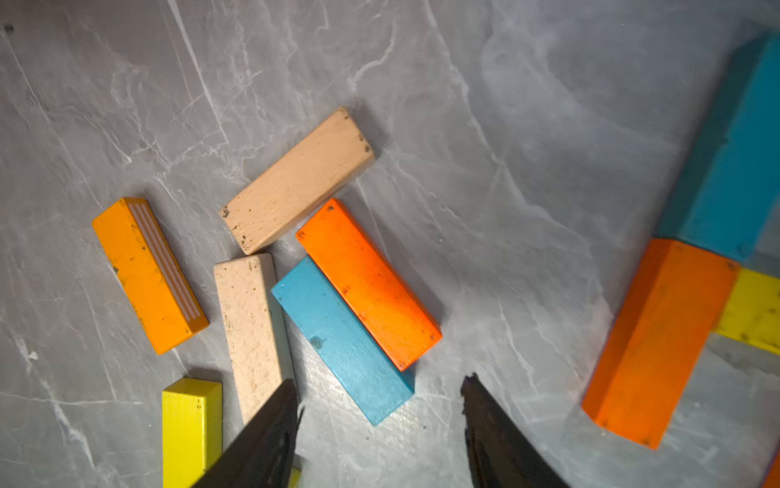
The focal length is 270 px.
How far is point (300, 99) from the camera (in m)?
0.161
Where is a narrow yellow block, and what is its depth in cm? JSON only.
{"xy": [191, 397], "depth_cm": 16.3}
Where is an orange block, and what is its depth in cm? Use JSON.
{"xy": [683, 278], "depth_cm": 12.6}
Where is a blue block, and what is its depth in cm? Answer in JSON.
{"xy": [375, 383], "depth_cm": 14.8}
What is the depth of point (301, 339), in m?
0.169
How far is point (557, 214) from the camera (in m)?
0.145
